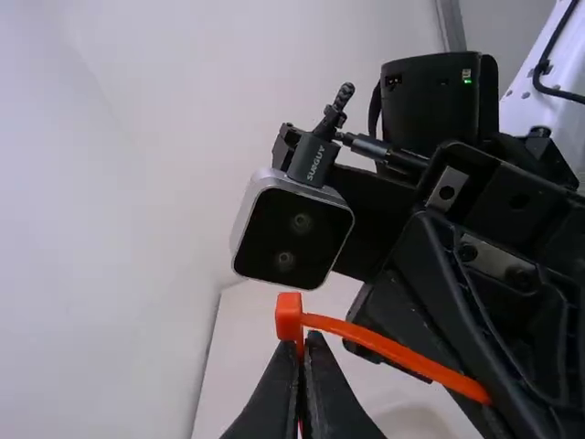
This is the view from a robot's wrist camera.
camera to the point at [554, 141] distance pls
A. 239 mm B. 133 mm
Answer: A.
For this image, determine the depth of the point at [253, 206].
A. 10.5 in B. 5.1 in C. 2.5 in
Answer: B.
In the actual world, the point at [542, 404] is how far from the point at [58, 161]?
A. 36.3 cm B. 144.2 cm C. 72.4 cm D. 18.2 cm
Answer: C.
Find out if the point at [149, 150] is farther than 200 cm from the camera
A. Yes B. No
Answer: B.
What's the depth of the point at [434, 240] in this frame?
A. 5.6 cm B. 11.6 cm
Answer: B.
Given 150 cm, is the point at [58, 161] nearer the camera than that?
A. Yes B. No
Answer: A.
